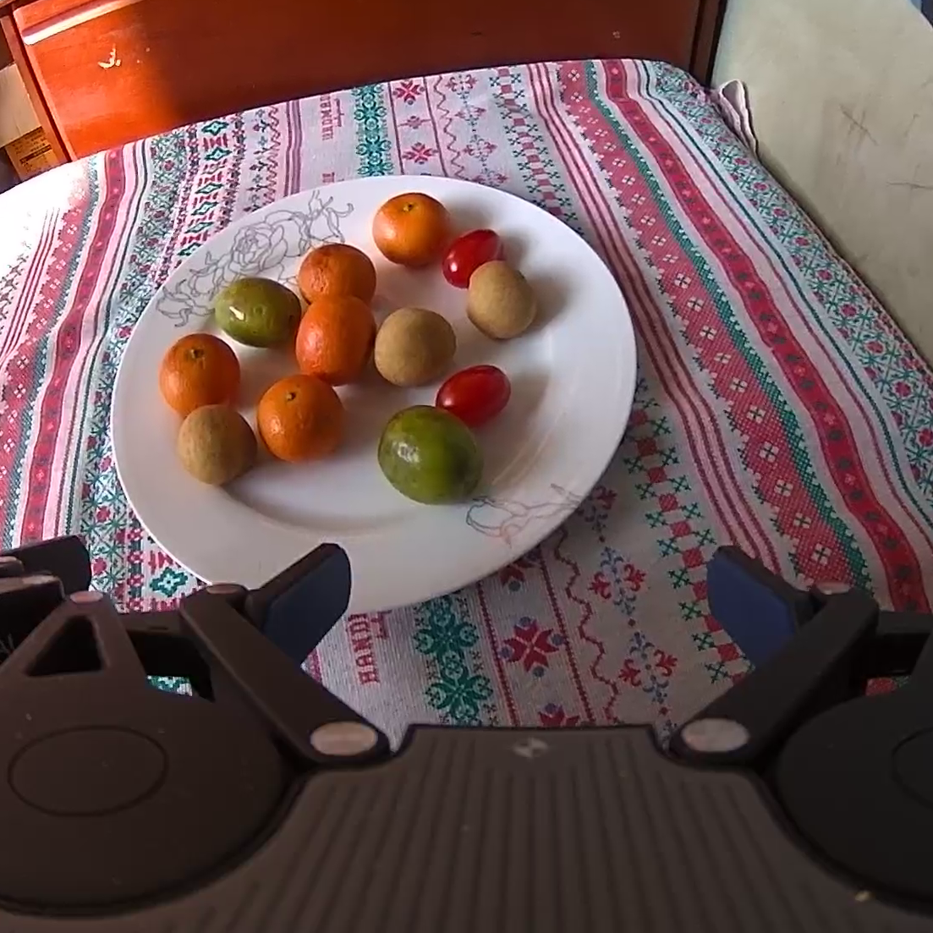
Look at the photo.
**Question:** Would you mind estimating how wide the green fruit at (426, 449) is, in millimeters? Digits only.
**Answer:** 33

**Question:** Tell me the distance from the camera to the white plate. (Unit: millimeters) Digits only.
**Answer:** 226

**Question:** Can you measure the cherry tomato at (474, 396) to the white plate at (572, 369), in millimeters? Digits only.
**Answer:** 39

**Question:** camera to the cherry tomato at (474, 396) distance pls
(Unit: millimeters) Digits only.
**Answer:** 208

